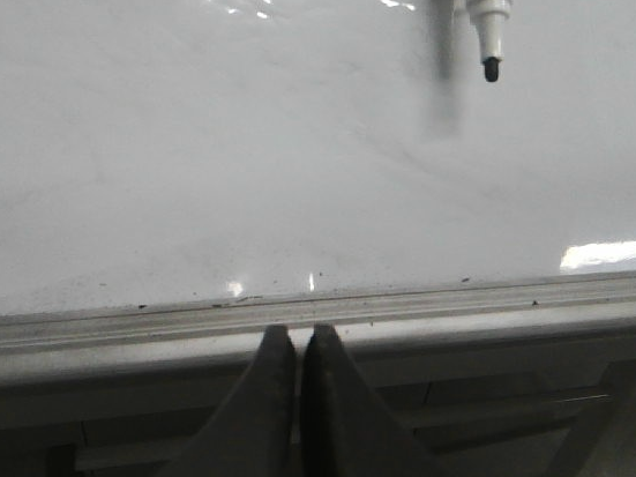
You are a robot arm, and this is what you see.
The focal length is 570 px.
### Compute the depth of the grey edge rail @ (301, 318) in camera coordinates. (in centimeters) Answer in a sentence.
The grey edge rail @ (301, 318) appears at a camera distance of 18.7 cm.

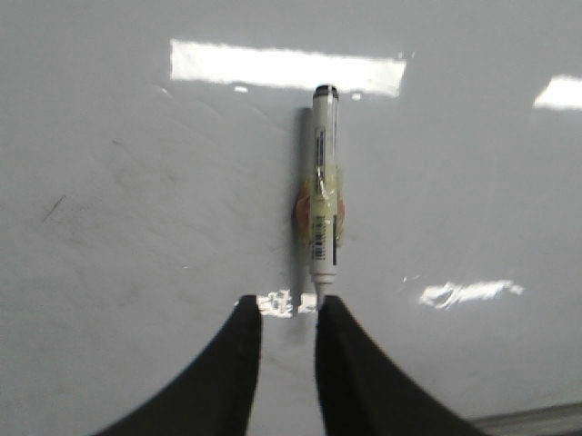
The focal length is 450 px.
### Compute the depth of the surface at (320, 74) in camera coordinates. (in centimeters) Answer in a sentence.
The surface at (320, 74) appears at a camera distance of 28.1 cm.

